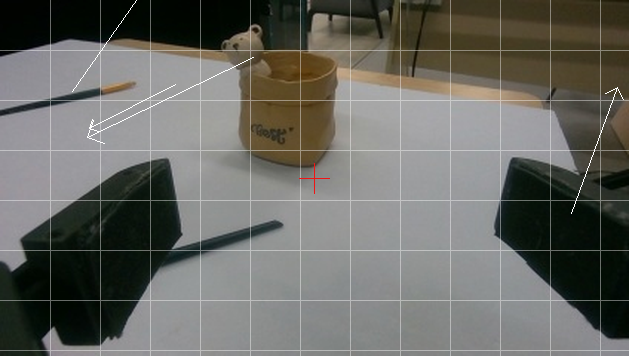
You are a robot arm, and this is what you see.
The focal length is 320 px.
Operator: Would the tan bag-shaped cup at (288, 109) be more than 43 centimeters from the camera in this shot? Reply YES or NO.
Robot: NO
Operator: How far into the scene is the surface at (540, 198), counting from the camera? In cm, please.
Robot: 7.6
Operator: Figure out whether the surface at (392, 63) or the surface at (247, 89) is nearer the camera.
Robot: surface at (247, 89)
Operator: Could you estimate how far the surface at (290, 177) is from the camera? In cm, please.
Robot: 26.6
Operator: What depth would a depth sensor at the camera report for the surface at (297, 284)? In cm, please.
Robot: 18.4
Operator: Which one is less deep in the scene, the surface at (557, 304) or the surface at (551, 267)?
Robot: surface at (551, 267)
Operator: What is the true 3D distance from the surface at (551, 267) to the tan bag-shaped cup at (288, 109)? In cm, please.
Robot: 19.8
